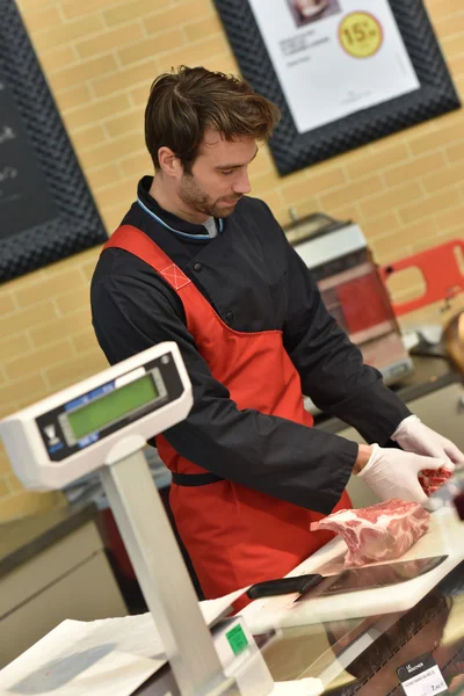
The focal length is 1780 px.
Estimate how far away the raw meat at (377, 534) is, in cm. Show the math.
Edges: (311, 531), (424, 507)
Physical span ≈ 18.3 cm
Span in pixels = √((424 - 311)² + (531 - 507)²) = 116 px
Depth = focal length × physical span / span in pixels = 1780 × 18.3 / 116 = 280.8 cm
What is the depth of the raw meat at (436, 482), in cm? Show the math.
Edges: (424, 492), (451, 471)
Physical span ≈ 6.1 cm
Span in pixels = √((451 - 424)² + (492 - 471)²) = 34 px
Depth = focal length × physical span / span in pixels = 1780 × 6.1 / 34 = 319.4 cm
